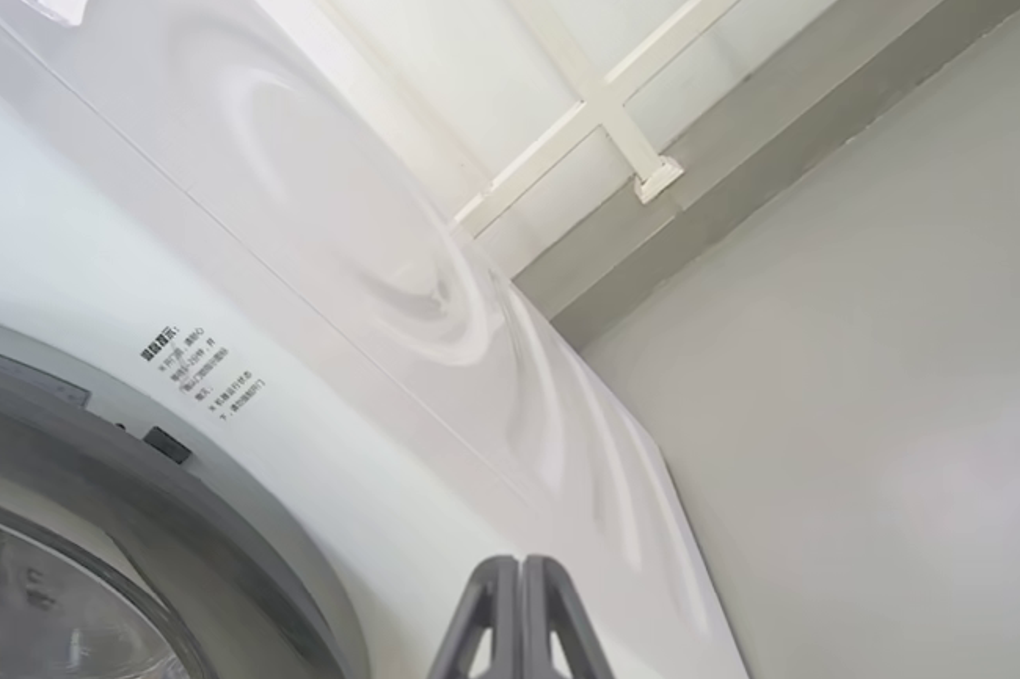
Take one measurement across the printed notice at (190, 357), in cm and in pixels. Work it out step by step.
Real size: about 4.5 cm
Edges: (161, 331), (245, 405)
Apparent size = sqrt((245 - 161)^2 + (405 - 331)^2) = 112 px
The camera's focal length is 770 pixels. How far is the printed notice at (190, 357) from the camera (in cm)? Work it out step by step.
Depth = focal length * real size / apparent size = 770 * 4.5 / 112 = 30.9 cm
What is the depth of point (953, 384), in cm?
63.8
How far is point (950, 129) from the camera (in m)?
0.849
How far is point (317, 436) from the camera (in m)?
0.344
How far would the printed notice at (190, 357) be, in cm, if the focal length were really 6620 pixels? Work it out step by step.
Depth = focal length * real size / apparent size = 6620 * 4.5 / 112 = 266.0 cm
